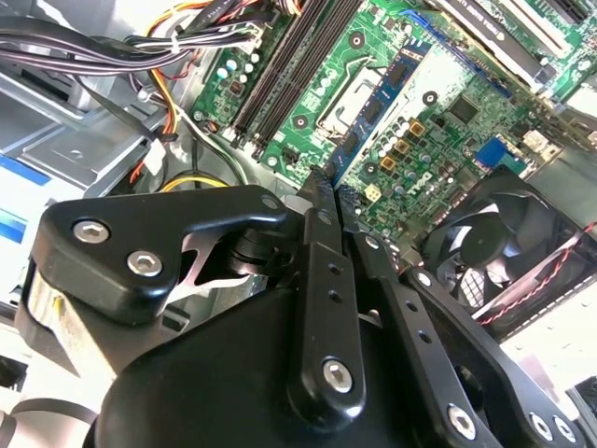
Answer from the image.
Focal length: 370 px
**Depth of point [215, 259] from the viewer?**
10.9 cm

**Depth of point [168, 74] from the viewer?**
29.6 cm

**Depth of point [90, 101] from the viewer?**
31.0 cm

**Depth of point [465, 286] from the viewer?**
25.6 cm

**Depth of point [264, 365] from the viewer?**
6.7 cm

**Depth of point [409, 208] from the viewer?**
34.9 cm

